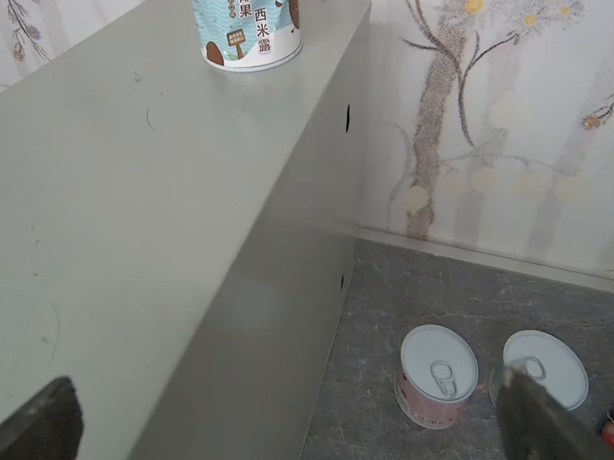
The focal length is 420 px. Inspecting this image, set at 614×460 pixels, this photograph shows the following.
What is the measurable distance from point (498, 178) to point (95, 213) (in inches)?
20.41

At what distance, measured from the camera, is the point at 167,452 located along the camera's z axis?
0.15m

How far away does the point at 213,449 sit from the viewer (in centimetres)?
19.9

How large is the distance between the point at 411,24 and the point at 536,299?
1.194ft

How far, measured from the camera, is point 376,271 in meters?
0.61

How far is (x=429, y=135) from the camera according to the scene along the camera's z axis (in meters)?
0.56

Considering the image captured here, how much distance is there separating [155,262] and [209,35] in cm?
16.2

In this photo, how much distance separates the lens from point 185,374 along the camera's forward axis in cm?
15.6

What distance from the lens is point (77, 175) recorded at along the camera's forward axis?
0.21m

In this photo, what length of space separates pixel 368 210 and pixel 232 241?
1.649 ft

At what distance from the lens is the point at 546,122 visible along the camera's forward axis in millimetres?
504

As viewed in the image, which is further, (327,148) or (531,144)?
(531,144)

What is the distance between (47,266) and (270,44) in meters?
0.18

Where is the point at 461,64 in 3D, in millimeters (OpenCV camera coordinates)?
(181, -183, 483)

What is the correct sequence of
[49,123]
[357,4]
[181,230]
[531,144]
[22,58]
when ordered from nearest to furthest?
[181,230]
[49,123]
[357,4]
[531,144]
[22,58]

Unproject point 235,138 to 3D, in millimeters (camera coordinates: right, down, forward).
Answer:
(-39, -48, 229)

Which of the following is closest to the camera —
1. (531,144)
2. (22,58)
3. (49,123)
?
(49,123)

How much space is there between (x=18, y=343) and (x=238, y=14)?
199mm

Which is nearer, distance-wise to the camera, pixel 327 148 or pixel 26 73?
pixel 327 148

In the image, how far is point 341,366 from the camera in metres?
0.52

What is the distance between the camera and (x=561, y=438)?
0.08 metres

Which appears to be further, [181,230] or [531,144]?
[531,144]

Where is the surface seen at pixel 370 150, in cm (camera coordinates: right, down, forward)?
(9.0, -10.8, 59.4)
